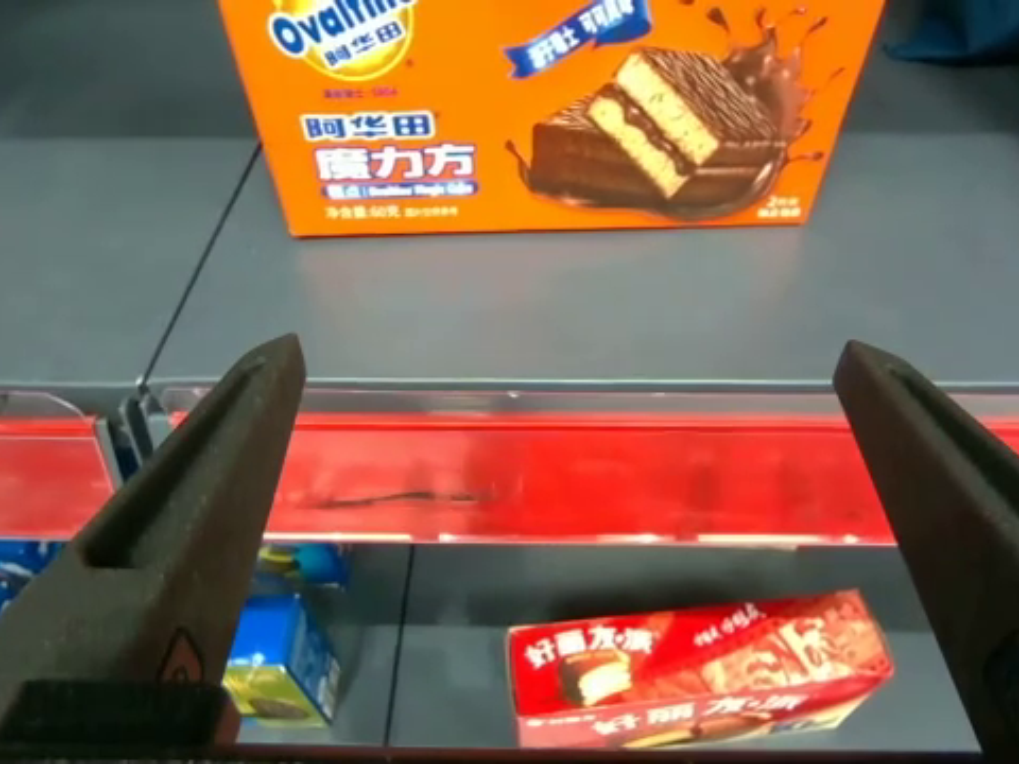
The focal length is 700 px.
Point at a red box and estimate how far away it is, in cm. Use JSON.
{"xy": [748, 669], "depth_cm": 46.0}
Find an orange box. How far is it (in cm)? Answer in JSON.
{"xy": [465, 115], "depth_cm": 22.4}
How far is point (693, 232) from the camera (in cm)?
25.5
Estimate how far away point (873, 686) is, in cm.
47.6
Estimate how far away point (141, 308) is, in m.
0.232
